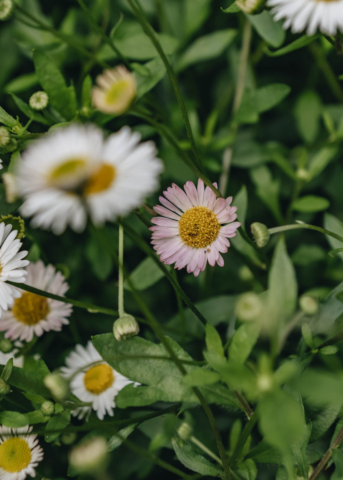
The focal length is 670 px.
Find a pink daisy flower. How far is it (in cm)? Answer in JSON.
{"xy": [193, 226], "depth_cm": 15.4}
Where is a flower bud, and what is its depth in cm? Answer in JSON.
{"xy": [89, 455], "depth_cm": 11.9}
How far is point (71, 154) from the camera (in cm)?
11.3
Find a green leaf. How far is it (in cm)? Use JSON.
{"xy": [55, 85], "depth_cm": 16.6}
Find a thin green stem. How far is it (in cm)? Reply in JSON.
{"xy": [65, 299], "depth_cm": 13.9}
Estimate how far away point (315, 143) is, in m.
0.211
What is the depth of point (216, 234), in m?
0.152
